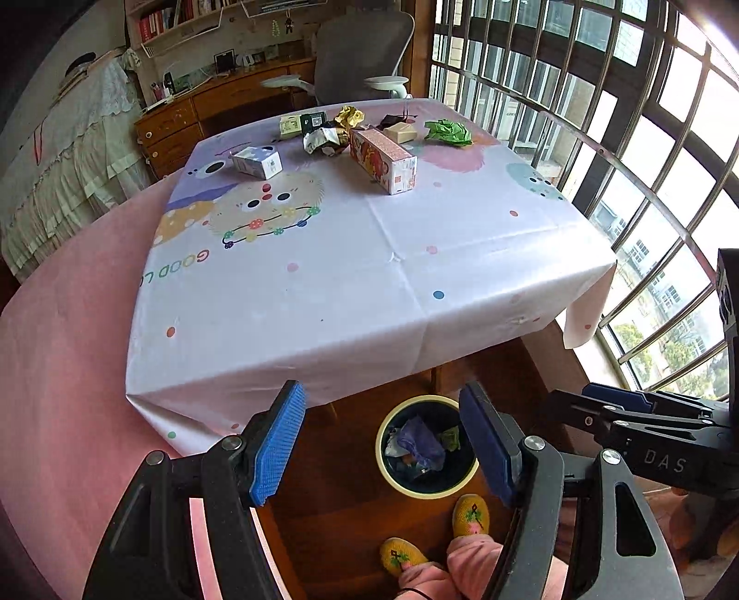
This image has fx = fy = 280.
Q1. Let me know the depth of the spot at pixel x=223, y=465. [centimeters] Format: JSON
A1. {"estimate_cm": 7.0}

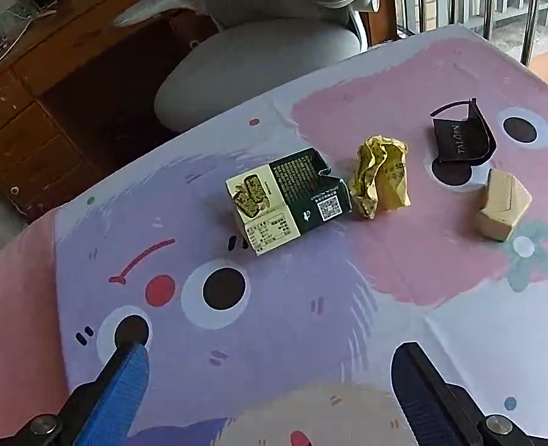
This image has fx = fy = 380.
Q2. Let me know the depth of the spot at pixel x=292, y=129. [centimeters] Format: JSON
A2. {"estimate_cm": 51.2}

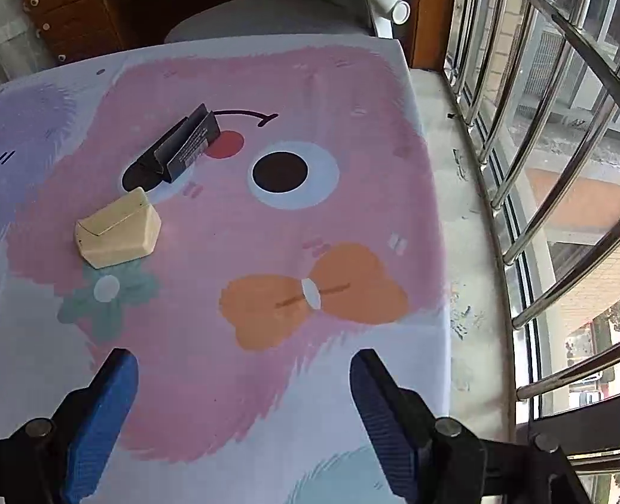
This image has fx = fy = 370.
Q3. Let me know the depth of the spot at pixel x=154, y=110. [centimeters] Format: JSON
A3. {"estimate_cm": 37.4}

